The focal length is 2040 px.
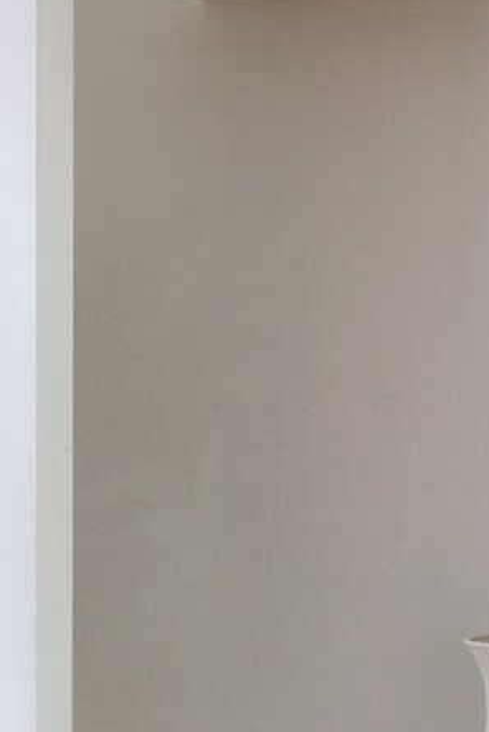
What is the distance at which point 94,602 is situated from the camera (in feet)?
18.1

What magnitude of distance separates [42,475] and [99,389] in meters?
1.22

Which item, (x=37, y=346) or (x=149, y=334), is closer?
(x=37, y=346)

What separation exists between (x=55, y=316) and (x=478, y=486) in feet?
3.88

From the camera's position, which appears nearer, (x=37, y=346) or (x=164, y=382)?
(x=37, y=346)

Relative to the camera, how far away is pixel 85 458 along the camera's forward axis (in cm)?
558

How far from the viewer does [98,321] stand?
5559 mm

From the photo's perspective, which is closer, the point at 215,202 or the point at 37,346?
the point at 37,346

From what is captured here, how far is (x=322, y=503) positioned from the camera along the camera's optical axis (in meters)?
5.17

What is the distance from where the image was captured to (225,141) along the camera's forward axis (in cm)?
534

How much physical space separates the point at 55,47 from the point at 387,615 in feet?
5.39

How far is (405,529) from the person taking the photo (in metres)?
5.04

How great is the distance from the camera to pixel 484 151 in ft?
16.2

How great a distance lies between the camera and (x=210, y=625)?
5.33m

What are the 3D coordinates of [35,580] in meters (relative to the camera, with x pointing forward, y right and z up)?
(4.31, -0.44, -0.46)

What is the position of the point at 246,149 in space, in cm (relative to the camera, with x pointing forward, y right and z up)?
(530, 1, 56)

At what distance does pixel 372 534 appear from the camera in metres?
5.08

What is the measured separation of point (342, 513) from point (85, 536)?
80cm

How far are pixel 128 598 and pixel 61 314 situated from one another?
1276 mm

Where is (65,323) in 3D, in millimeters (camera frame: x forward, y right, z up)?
(4439, -389, 93)

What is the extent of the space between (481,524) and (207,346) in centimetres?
91
